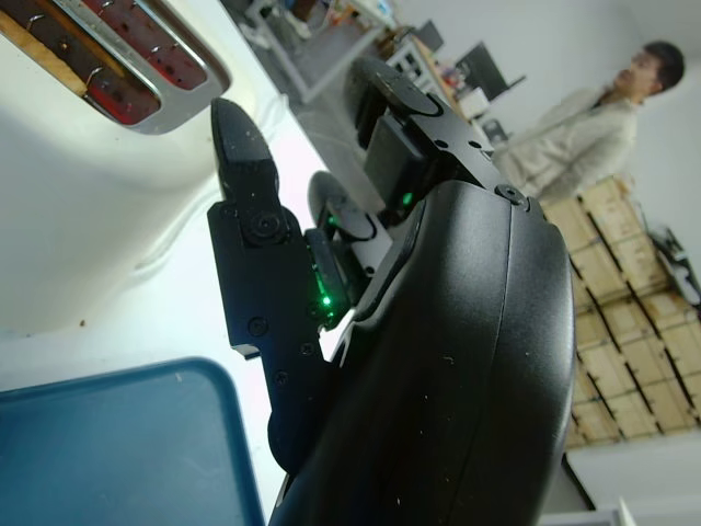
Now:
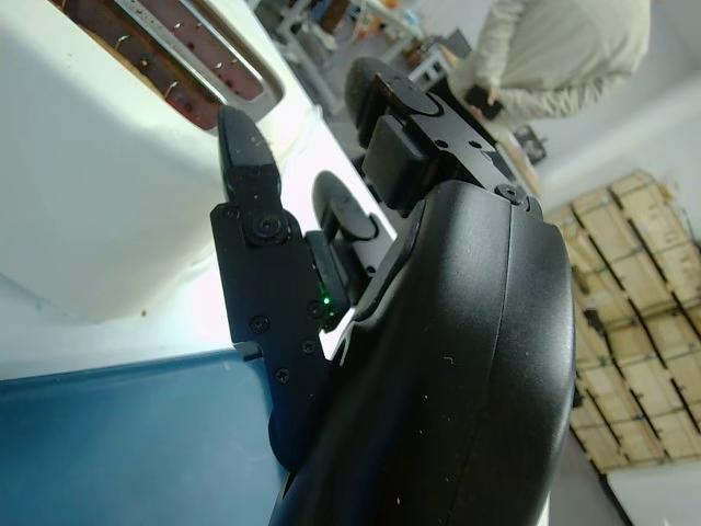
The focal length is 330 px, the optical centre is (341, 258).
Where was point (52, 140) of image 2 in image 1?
out of view
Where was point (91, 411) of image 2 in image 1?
[22, 435]
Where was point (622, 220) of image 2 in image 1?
[582, 213]
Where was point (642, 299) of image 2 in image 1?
[599, 288]
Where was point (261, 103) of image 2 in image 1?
[204, 92]
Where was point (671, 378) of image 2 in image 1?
[626, 362]
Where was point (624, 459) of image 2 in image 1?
[582, 438]
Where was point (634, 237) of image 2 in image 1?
[593, 229]
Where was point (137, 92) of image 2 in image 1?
[37, 82]
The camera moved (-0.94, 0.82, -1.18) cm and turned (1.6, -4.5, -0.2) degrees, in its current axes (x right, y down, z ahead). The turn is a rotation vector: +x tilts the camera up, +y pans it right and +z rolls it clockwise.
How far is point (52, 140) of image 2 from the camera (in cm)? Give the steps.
In image 1: out of view, so can't triangulate
Estimated depth: about 11.2 cm
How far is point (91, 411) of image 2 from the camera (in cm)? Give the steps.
In image 1: (22, 435)
Lens distortion: too large to triangulate
Estimated depth: about 18.8 cm
